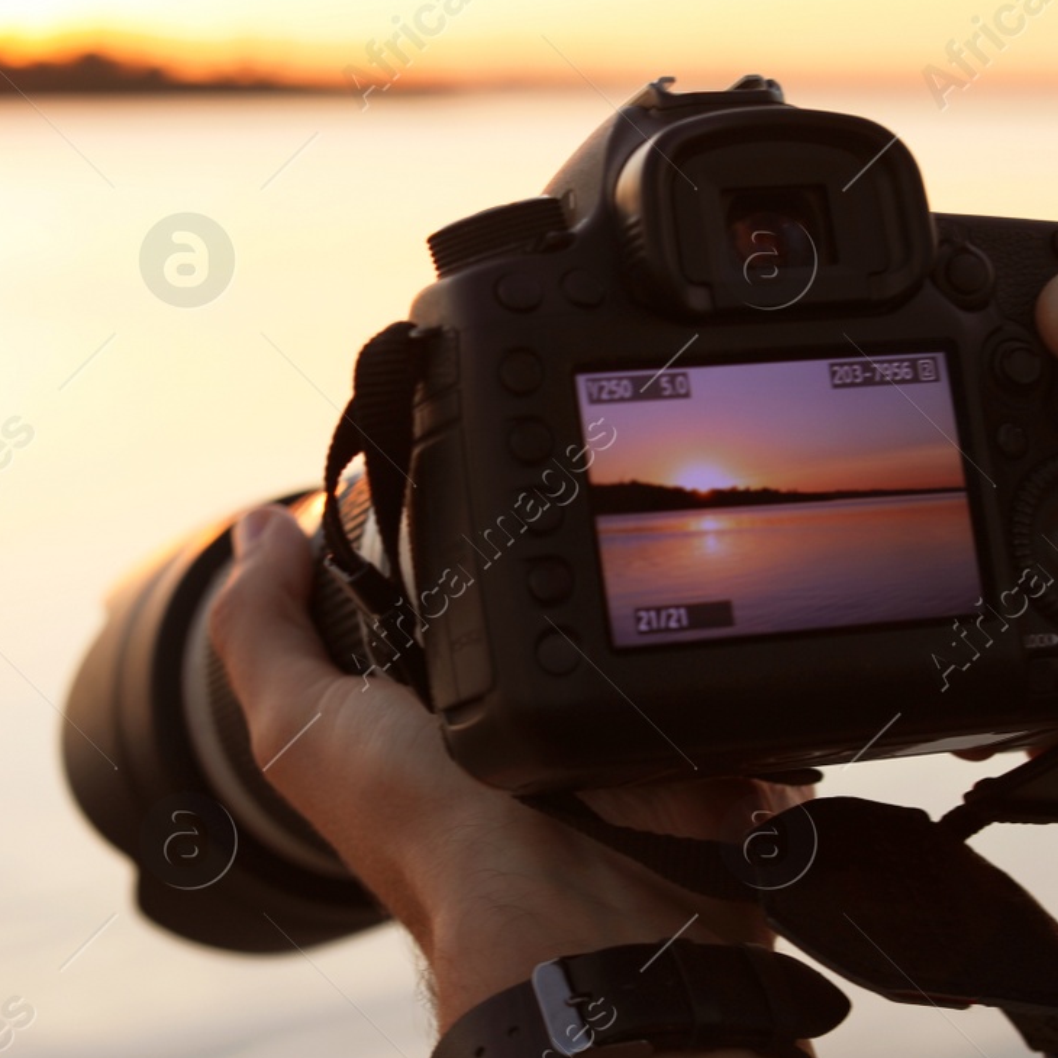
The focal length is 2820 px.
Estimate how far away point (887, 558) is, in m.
0.47
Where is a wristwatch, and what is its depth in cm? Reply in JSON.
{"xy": [623, 1023], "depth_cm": 44.2}
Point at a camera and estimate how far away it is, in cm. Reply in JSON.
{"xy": [676, 502], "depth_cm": 46.4}
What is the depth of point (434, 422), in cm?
47.1
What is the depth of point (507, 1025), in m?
0.45
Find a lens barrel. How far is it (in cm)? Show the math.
Pixel: (200, 767)
Opposite edges: (150, 567), (257, 952)
Apparent span = sqrt((257 - 150)^2 + (952 - 567)^2) = 400 px
Actual span: about 8.6 cm
Depth = focal length * actual span / apparent span = 2820 * 8.6 / 400 = 60.6 cm
